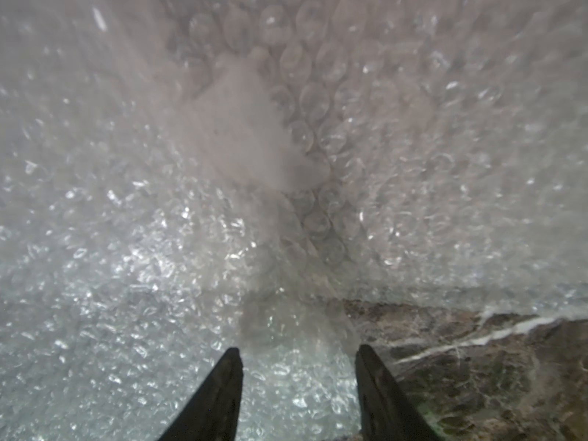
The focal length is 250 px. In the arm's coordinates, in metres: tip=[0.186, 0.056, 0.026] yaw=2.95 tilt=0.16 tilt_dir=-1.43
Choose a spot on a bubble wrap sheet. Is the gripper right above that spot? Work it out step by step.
Bubble wrap sheet: at (470, 112)
Where the gripper would land: (302, 323)
Error right in the image: about 0.052 m
Error up in the image: about 0.083 m
Image right, in the arm's axes = (cos(yaw), sin(yaw)) = (cos(2.95), sin(2.95)) = (-0.982, 0.190)
Image up, in the arm's axes = (-sin(yaw), cos(yaw)) = (-0.190, -0.982)
Move = error right * image right + error up * image up = 0.052 * (-0.982, 0.190) + 0.083 * (-0.190, -0.982) = (-0.067, -0.072) m
New position = tip + move = (0.186, 0.056) + (-0.067, -0.072) = (0.119, -0.016) m
Distance to move = sqrt((-0.067)^2 + (-0.072)^2) = 0.098 m
Lined up (within 0.02 m)? 0.098 >= 0.02, so no
